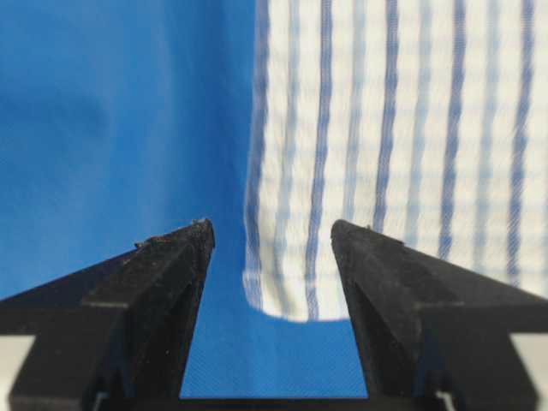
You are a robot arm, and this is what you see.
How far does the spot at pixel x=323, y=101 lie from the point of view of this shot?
Approx. 23.8 cm
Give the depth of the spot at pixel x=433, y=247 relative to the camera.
Approx. 23.3 cm
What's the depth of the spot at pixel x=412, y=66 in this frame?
Approx. 23.4 cm
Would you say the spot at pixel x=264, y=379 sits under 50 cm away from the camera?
Yes
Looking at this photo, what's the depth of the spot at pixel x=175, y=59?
Approx. 24.1 cm
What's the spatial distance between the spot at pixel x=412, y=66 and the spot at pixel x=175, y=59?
Approx. 10.1 cm
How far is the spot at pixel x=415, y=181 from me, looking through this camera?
Approx. 23.4 cm
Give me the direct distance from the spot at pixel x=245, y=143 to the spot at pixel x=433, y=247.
Approx. 9.1 cm
